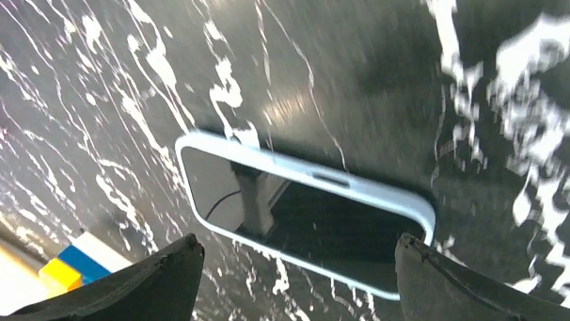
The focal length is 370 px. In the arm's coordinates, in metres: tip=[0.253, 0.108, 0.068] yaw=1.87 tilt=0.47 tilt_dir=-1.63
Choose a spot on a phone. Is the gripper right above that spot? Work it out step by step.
Phone: at (333, 222)
Going straight down, the gripper lands at: (340, 176)
Error right in the picture ≈ -0.001 m
Error up in the picture ≈ -0.030 m
Picture right, in the arm's axes = (cos(yaw), sin(yaw)) = (cos(1.87), sin(1.87)) = (-0.295, 0.956)
Picture up, in the arm's axes = (-sin(yaw), cos(yaw)) = (-0.956, -0.295)
Move = error right * picture right + error up * picture up = -0.001 * (-0.295, 0.956) + (-0.030) * (-0.956, -0.295) = (0.029, 0.008) m
New position = tip + move = (0.253, 0.108) + (0.029, 0.008) = (0.282, 0.116) m
Distance to move = sqrt(0.029^2 + 0.008^2) = 0.030 m
Lined up (within 0.02 m)? 0.030 >= 0.02, so no
